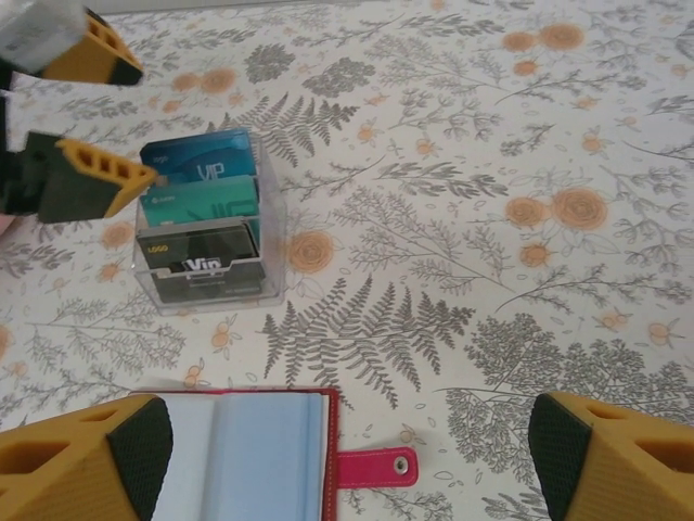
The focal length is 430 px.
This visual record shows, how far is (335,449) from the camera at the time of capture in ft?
0.911

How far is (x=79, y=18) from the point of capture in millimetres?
268

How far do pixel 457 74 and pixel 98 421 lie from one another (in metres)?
0.430

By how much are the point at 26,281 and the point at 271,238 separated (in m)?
0.246

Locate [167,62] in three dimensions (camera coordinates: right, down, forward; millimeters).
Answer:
(-214, -234, 503)

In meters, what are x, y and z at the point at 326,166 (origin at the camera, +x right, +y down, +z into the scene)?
(-0.019, -0.085, 0.392)

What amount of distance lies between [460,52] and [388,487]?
40.0cm

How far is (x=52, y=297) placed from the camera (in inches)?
14.80

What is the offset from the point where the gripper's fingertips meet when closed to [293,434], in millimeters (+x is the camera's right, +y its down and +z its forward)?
(-37, 83, 191)

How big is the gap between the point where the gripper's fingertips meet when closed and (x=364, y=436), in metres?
0.208

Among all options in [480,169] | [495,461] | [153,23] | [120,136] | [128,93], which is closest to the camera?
[495,461]

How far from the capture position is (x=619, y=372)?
0.275 metres

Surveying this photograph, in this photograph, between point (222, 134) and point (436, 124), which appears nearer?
point (222, 134)

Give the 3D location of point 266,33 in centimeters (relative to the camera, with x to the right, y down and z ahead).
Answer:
(-9.6, -26.5, 49.7)

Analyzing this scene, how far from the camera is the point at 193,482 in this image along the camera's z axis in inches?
11.04

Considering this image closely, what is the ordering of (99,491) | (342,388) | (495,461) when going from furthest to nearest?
1. (342,388)
2. (495,461)
3. (99,491)

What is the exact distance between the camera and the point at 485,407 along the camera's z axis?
279mm

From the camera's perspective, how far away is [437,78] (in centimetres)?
42.0

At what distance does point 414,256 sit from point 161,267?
7.65 inches

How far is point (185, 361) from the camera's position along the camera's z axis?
1.076 feet

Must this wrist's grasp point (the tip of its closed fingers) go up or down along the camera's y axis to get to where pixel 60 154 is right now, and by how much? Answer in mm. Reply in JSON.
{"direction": "up", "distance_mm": 91}

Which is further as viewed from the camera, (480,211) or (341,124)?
(341,124)

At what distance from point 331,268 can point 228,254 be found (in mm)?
81

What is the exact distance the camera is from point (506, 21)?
442 mm

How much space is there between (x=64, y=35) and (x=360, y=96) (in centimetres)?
25.0

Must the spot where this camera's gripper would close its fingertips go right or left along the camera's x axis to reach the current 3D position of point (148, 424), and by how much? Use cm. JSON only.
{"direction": "left", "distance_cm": 4.1}
